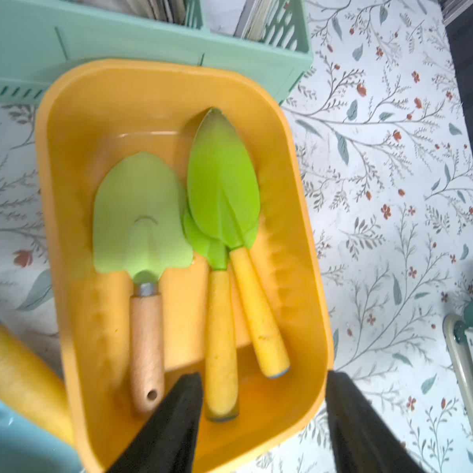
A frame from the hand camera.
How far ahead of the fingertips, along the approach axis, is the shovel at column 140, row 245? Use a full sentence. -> In the pointing direction, the distance still to close between the jaws and the shovel at column 140, row 245 is 111 mm.
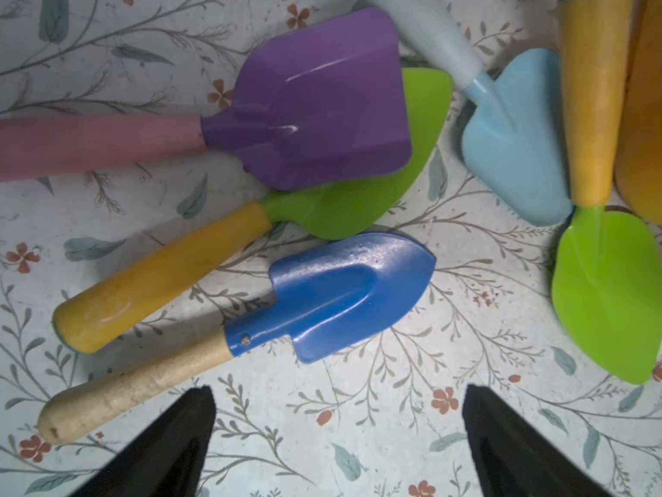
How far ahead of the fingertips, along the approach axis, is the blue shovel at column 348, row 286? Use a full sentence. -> In the pointing direction, the distance still to close between the jaws and the blue shovel at column 348, row 286 is 72 mm.
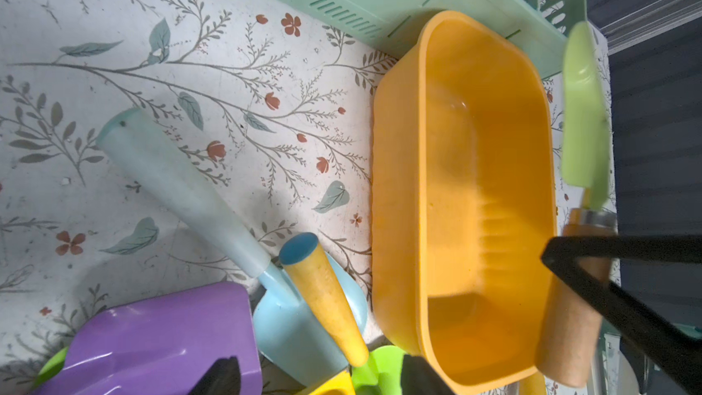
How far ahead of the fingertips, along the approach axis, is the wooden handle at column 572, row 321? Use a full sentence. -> In the pointing direction, the distance still to close between the jaws and the wooden handle at column 572, row 321 is 48 mm.
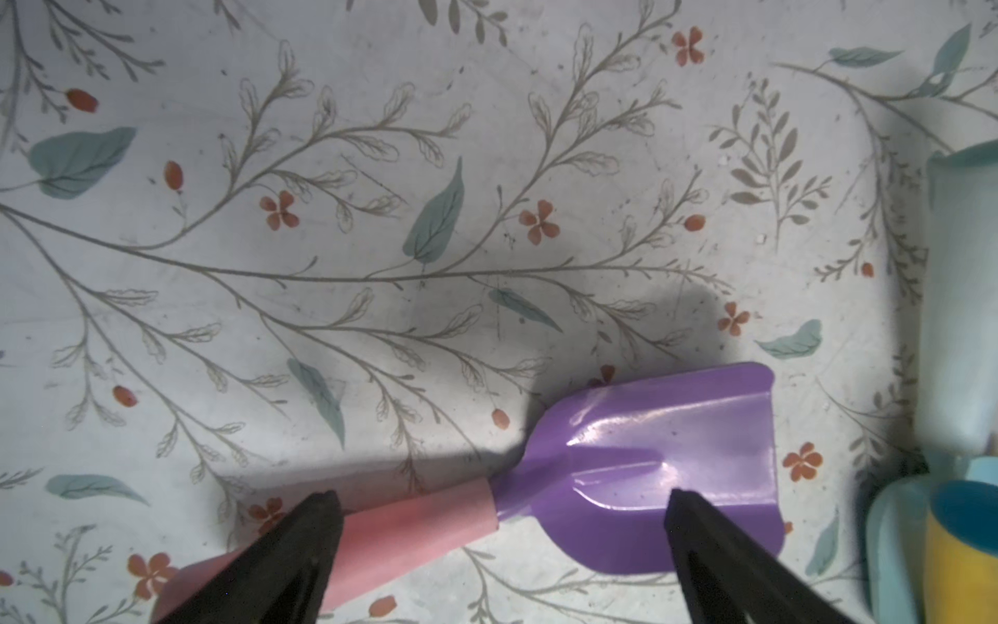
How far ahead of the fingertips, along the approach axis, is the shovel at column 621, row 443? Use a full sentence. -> In the pointing direction, the distance still to close between the jaws and the shovel at column 621, row 443 is 33 mm.
